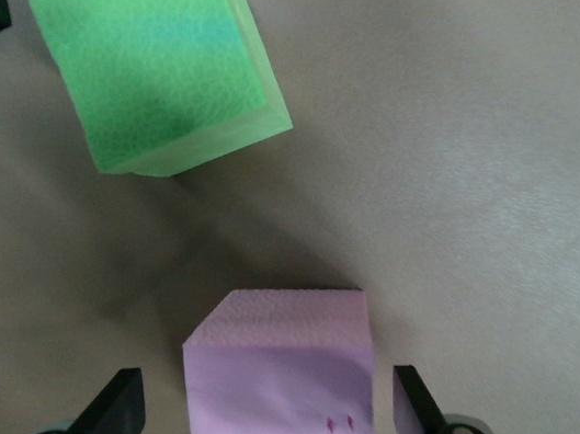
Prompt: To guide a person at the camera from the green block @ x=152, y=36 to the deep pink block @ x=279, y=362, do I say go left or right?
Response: right

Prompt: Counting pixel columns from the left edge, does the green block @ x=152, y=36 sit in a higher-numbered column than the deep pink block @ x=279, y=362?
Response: no

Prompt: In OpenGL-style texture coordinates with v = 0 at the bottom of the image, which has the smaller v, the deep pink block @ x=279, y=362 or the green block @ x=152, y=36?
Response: the deep pink block

